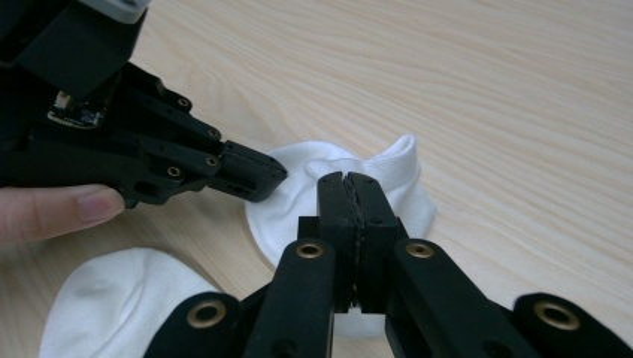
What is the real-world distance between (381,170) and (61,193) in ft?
0.445

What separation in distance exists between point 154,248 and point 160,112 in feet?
0.279

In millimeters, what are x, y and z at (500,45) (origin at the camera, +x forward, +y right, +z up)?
(270, 156, 113)

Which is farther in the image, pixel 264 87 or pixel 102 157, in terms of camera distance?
pixel 264 87

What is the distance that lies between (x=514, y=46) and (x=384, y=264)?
27.6 centimetres

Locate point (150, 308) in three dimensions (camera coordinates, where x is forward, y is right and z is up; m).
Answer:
(0.162, -0.083, -0.065)

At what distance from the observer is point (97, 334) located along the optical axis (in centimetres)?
15.7

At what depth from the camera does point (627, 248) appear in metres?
0.167

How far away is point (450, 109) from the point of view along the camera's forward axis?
0.765 feet

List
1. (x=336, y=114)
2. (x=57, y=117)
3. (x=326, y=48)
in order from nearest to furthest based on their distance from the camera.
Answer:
(x=57, y=117) → (x=336, y=114) → (x=326, y=48)

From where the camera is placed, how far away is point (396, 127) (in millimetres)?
228

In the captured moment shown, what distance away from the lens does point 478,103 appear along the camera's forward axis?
0.234m

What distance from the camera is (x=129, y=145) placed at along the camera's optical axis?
13.6 centimetres

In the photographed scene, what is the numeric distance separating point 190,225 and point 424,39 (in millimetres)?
245

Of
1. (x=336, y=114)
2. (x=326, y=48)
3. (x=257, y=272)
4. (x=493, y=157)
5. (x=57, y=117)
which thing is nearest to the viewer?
(x=57, y=117)

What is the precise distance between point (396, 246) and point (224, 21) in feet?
1.088

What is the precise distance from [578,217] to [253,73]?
0.249 meters

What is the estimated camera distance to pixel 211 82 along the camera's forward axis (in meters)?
0.275

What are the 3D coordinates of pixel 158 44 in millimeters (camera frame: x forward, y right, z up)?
(317, -154, 134)

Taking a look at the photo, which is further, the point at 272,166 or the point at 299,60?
the point at 299,60

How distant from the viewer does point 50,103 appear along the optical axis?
12.1 cm

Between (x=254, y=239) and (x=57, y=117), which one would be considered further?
(x=254, y=239)

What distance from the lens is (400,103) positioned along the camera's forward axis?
0.241 m
